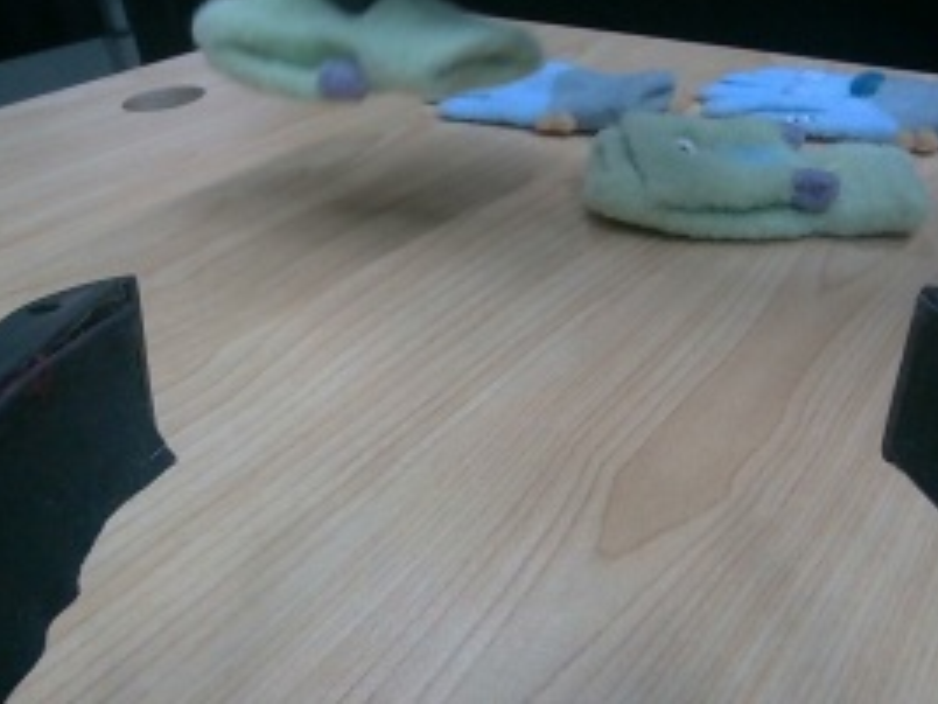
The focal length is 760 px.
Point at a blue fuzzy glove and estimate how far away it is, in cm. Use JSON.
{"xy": [568, 99], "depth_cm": 37.1}
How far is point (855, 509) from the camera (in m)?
0.164
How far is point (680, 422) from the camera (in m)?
0.191
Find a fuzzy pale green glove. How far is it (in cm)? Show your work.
Pixel: (309, 50)
Edge pixels: (198, 15), (533, 69)
Apparent span = √((533 − 198)² + (69 − 15)²) = 339 px
Physical span ≈ 11.9 cm
Depth = focal length × physical span ÷ apparent span = 760 × 11.9 ÷ 339 = 26.7 cm
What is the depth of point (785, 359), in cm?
20.8
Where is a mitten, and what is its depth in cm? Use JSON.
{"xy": [915, 113], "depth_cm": 32.7}
